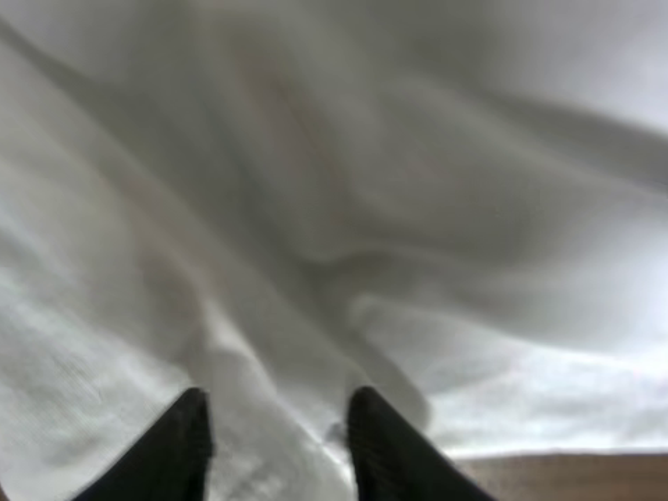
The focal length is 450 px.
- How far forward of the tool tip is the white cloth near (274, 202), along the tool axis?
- 1.0 inches
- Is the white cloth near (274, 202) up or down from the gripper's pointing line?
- up
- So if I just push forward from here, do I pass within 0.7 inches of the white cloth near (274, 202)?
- no
